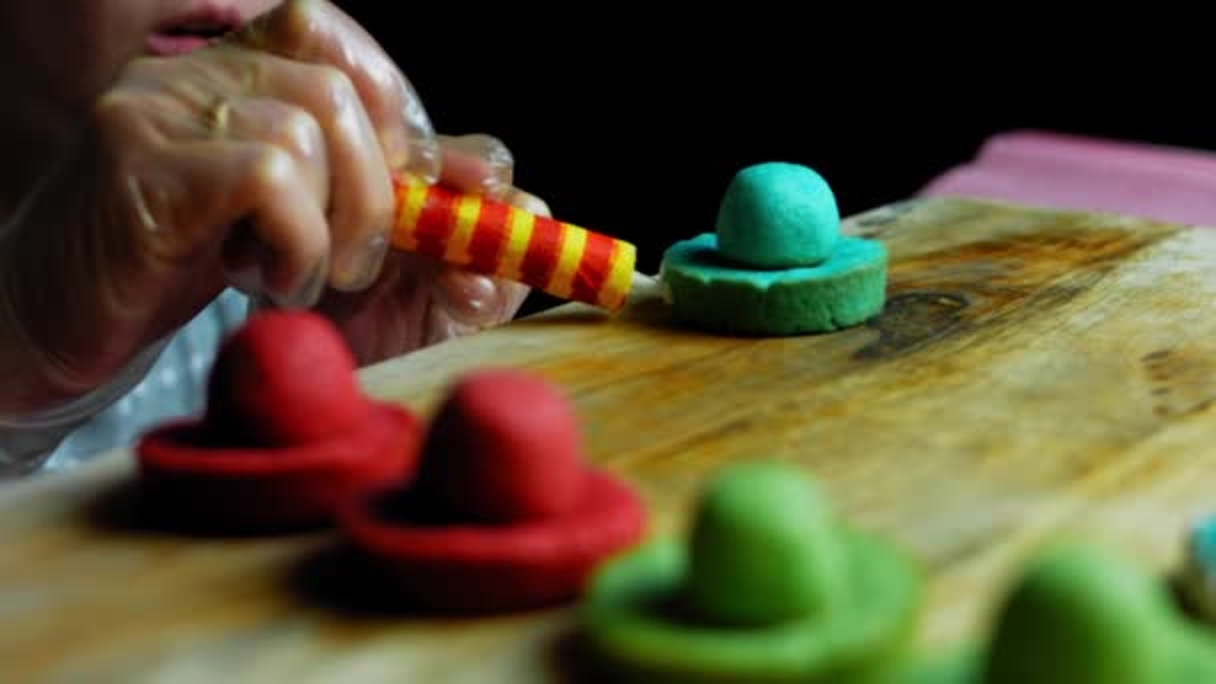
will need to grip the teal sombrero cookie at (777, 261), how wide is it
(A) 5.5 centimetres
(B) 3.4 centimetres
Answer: A
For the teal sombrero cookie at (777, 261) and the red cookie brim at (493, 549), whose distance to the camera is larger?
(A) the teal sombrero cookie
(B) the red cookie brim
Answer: A
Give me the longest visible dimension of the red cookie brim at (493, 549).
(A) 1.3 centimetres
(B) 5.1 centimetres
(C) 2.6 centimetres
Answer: B
